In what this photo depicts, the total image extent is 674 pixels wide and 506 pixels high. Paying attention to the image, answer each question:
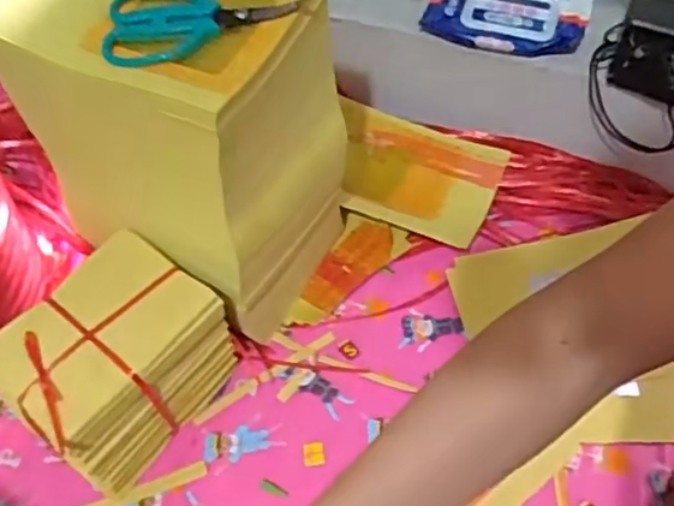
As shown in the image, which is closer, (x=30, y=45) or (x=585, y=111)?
(x=30, y=45)

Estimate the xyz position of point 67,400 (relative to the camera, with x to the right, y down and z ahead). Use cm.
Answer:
(-20.4, 11.2, 54.7)

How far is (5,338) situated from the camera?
0.57 metres

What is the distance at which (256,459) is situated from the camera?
65.3 centimetres

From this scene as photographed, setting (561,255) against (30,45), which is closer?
(30,45)

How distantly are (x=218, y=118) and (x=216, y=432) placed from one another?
315 millimetres

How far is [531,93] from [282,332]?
0.36 meters

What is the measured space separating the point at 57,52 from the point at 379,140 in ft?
1.30

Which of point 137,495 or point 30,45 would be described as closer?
point 30,45

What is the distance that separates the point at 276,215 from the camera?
0.61 meters

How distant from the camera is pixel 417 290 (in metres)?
0.73

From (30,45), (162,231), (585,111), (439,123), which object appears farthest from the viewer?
(439,123)

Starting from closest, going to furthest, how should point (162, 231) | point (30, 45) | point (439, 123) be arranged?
point (30, 45) → point (162, 231) → point (439, 123)

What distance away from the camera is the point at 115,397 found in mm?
554

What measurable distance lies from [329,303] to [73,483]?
0.940ft

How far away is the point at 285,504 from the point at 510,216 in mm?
372

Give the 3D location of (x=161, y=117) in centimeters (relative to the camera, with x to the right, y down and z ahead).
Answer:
(-12.6, -9.8, 51.2)

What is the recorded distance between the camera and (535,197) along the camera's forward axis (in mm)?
768

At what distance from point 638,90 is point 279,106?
35.8 cm

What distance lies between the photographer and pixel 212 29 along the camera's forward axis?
53.2 cm

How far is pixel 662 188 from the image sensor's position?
741 mm

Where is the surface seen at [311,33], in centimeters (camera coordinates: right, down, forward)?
(-2.0, -17.6, 56.7)

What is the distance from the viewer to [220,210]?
1.822 ft
